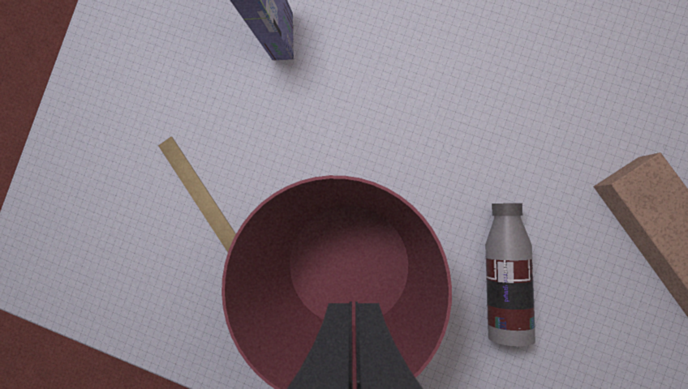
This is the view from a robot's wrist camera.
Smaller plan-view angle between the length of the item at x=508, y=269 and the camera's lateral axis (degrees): 89
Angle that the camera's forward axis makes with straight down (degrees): 5
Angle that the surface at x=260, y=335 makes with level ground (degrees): 85
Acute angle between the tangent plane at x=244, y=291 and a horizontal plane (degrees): 85
